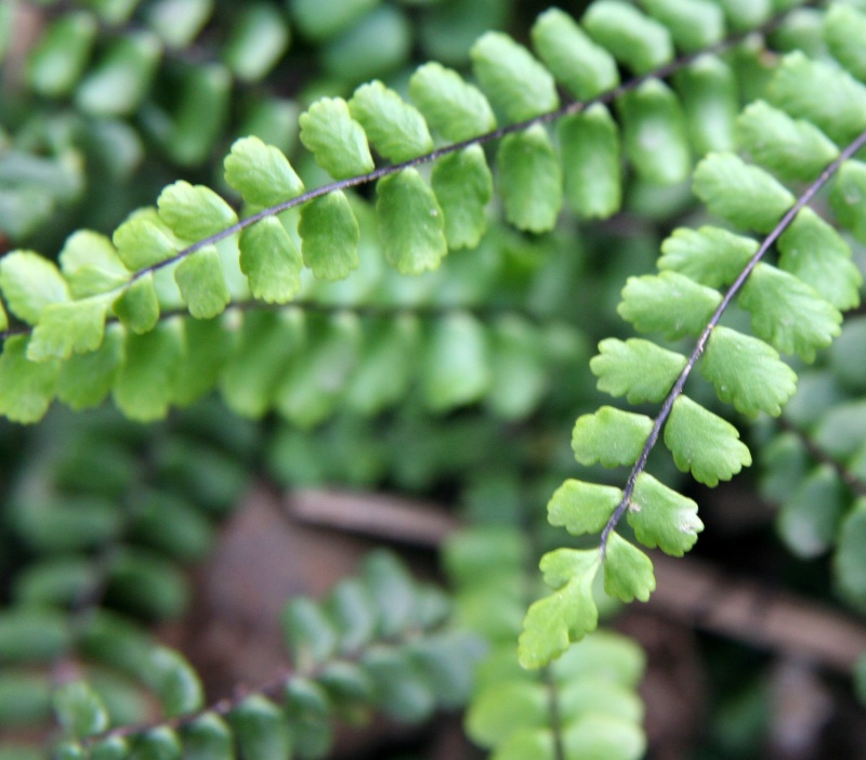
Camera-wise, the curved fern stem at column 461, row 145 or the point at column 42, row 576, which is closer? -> the curved fern stem at column 461, row 145
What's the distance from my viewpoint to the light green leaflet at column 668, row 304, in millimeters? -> 94 millimeters
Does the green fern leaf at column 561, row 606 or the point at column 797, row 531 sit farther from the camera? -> the point at column 797, row 531
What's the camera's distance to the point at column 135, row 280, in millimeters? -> 94 millimeters
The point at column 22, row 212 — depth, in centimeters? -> 11.7 centimeters
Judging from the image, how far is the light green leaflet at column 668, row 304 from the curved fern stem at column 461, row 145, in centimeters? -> 2.1 centimeters
